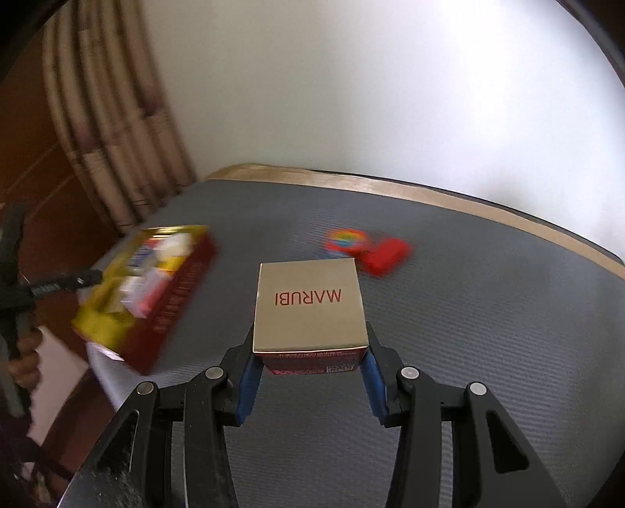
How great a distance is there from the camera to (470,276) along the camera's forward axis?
11.06 inches

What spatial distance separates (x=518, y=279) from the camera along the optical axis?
0.843ft

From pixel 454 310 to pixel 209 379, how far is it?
27.3cm

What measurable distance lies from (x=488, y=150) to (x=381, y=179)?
25.7cm

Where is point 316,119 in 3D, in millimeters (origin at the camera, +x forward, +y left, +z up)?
(488, -9, 339)

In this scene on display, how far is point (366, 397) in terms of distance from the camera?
0.202m

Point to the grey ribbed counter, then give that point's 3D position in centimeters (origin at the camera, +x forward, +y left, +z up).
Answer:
[488, 332], at (21.9, -20.4, -7.7)

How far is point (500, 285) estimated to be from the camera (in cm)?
25.9

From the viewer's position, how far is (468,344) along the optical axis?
0.709 feet

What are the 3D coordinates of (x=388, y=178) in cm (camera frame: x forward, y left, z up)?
(50.9, -17.1, 20.0)

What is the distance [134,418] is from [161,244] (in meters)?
0.373

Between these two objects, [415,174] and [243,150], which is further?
[243,150]

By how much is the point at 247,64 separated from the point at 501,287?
71.3 cm

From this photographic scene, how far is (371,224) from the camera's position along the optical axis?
39.1cm

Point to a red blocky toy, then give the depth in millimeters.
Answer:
(385, 254), 312 millimeters

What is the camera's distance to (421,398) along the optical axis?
2.38 inches

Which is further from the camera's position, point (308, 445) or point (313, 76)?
point (313, 76)

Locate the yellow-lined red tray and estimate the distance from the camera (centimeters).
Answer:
[172, 301], 28.7 centimeters

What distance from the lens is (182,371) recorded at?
0.243 metres

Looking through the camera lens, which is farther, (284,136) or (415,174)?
(284,136)
